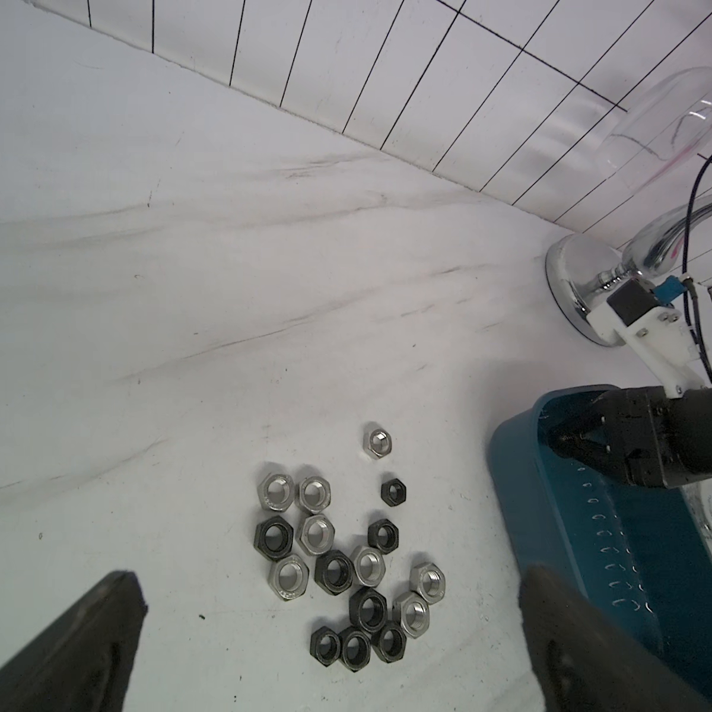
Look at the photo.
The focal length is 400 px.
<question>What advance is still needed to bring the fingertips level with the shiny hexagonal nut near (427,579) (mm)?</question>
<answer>136 mm</answer>
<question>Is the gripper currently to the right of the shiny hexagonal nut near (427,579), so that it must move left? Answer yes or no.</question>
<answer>no</answer>
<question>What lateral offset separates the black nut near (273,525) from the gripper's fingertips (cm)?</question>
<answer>left 2.7 cm</answer>
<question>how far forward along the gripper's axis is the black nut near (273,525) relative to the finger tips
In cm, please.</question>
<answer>12.6 cm</answer>
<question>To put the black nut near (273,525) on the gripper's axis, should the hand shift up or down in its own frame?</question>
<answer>down</answer>
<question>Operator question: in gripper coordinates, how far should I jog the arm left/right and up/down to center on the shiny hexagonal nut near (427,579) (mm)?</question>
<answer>right 85 mm; down 189 mm</answer>
